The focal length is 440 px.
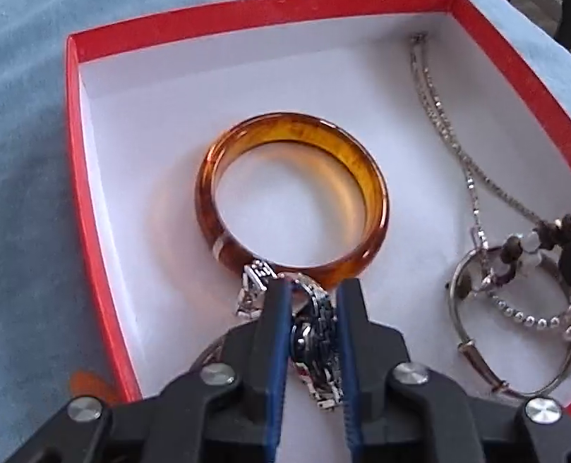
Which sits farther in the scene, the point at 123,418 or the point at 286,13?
the point at 286,13

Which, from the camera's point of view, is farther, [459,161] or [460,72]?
[460,72]

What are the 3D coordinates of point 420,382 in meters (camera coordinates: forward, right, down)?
(0.078, 0.026, 0.030)

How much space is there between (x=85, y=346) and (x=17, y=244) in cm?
4.8

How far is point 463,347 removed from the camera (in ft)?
0.490

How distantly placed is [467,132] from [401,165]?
0.154 ft

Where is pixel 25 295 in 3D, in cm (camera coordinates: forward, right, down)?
(13.3, -9.2, 2.5)

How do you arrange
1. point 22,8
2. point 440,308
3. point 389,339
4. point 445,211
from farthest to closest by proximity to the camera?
1. point 22,8
2. point 445,211
3. point 440,308
4. point 389,339

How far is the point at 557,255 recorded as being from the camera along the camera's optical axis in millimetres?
170

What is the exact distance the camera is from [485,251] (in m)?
0.167

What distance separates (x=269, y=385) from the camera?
8.0 cm

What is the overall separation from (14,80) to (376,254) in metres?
0.189

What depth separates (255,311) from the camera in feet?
0.464

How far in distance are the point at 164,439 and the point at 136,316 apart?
8.0 cm

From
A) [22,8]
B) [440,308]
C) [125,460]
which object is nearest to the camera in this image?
[125,460]

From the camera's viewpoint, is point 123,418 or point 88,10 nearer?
point 123,418

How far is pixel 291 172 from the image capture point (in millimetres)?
177

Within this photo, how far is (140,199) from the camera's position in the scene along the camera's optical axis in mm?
160

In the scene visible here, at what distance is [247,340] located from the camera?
98 mm

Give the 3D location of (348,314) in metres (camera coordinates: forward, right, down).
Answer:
(0.103, 0.015, 0.020)

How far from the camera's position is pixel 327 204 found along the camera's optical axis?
0.565 feet

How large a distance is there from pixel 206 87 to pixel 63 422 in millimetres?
159
